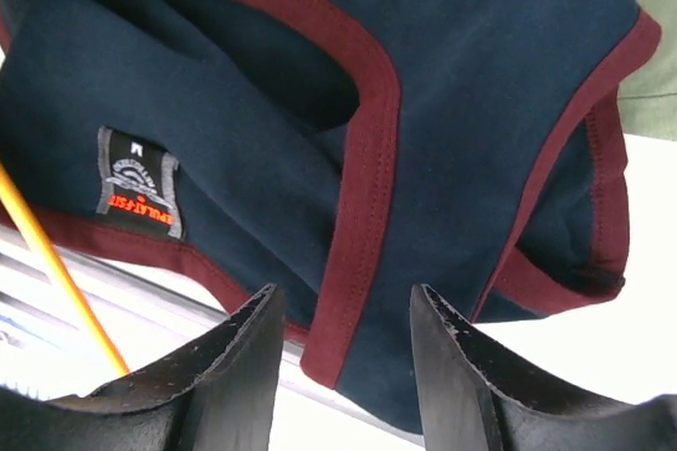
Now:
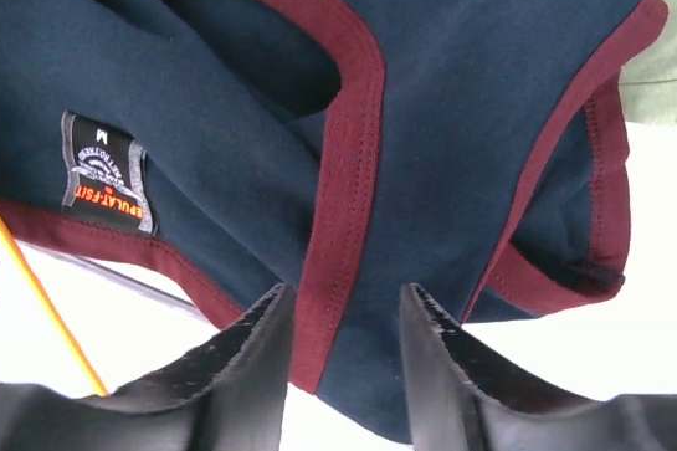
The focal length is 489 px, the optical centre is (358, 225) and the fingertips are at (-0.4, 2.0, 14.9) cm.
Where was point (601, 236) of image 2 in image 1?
[602, 241]
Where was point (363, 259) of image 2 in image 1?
[380, 262]
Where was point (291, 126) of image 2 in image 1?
[314, 139]
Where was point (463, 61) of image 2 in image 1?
[472, 80]
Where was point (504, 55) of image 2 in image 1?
[510, 74]
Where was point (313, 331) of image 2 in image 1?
[333, 329]
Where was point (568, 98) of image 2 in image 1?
[569, 113]
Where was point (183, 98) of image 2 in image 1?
[215, 115]
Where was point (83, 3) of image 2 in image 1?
[124, 28]
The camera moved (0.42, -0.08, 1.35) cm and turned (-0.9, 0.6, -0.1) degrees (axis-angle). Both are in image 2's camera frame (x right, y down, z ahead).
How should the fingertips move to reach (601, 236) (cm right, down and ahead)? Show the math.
Match in image 1: (602, 241)
Lens distortion: small
Corrected for the turn = (602, 241) rotated by (0.9, -0.6, 0.1) degrees = (596, 234)
Parallax in x = 596 - 601 = -5 px, too small to triangulate
Depth by eye ≈ 18.6 cm
Right of the camera = (x - centre x) · depth / focal length = (601 - 358) · 18.6 / 489 = 9.2 cm
Down from the camera = (y - centre y) · depth / focal length = (236 - 225) · 18.6 / 489 = 0.4 cm
From the fingertips = (right, down, depth) - fingertips = (9.2, 0.4, 18.6) - (-0.4, 2.0, 14.9) = (9.6, -1.6, 3.7) cm
Between the fingers? no
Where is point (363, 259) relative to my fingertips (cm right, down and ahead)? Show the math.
Match in image 1: (380, 262)
Lens distortion: small
Corrected for the turn = (380, 262) rotated by (0.9, -0.6, 0.1) degrees = (375, 254)
Parallax in x = 375 - 363 = 12 px
Pixels from centre = 375 - 358 = 17 px
Depth = (focal length · move right - pixels from centre · move ahead) / parallax = (489 · 0.42 - 17 · 1.35) / 12 = (205.38 - 22.95) / 12 = 182.43 / 12 = 15.2 cm
Right of the camera = (x - centre x) · depth / focal length = (363 - 358) · 15.2 / 489 = 0.2 cm
Down from the camera = (y - centre y) · depth / focal length = (259 - 225) · 15.2 / 489 = 1.1 cm
From the fingertips = (right, down, depth) - fingertips = (0.2, 1.1, 15.2) - (-0.4, 2.0, 14.9) = (0.6, -0.9, 0.3) cm
Between the fingers? maybe
